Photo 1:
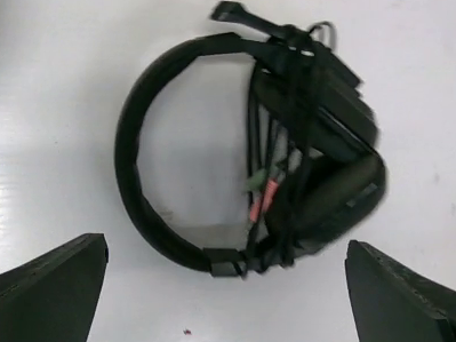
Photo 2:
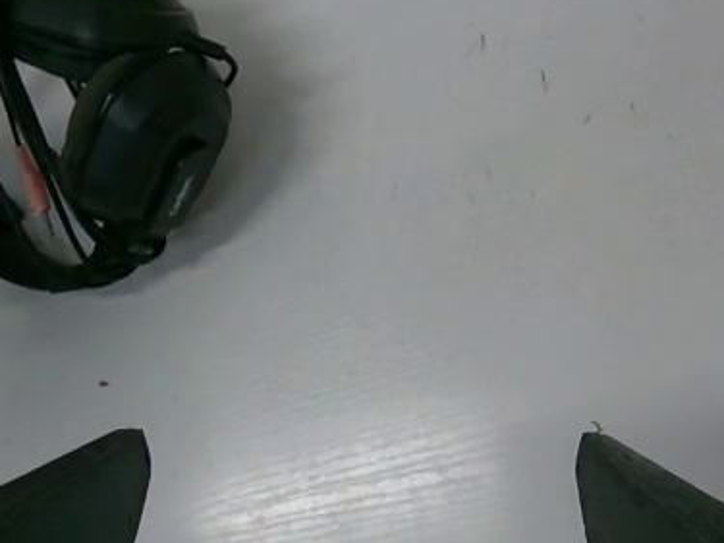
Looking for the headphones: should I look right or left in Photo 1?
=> Right.
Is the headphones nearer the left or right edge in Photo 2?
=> Left.
